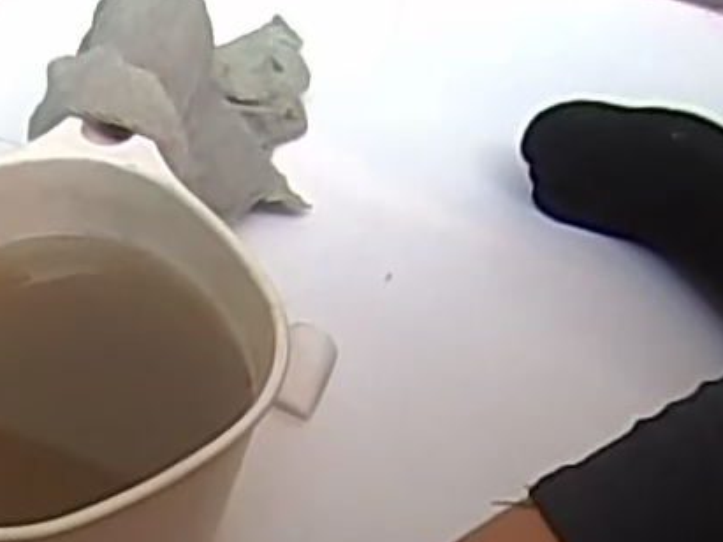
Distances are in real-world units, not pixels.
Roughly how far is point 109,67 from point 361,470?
186 mm

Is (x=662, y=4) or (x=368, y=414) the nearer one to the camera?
(x=368, y=414)

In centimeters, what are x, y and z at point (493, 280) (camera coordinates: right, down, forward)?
(5.8, 0.5, 56.0)

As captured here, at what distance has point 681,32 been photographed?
700mm

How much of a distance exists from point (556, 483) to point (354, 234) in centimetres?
23.6

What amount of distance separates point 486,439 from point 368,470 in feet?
0.169

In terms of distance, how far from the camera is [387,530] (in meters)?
0.490

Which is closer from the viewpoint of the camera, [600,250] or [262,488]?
[262,488]

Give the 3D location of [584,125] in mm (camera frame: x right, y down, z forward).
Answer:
(94, -61, 548)

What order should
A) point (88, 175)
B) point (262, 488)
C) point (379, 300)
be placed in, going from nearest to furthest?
point (88, 175) < point (262, 488) < point (379, 300)

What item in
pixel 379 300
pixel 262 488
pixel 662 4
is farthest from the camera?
pixel 662 4

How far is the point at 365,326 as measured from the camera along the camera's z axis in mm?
534

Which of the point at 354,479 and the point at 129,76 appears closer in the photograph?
the point at 129,76

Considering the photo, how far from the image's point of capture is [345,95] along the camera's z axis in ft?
2.572

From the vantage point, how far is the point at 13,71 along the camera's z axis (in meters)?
0.626

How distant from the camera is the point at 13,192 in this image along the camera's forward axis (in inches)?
16.93

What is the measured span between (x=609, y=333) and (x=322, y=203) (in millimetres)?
137

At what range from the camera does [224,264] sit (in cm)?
41.2

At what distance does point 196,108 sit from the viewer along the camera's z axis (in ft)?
1.631

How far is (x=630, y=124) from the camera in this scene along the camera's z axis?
1.779 feet

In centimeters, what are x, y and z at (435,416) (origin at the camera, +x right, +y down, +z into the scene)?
(3.0, 6.0, 52.0)

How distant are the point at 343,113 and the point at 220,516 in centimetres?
38.6

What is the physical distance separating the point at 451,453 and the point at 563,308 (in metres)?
0.087
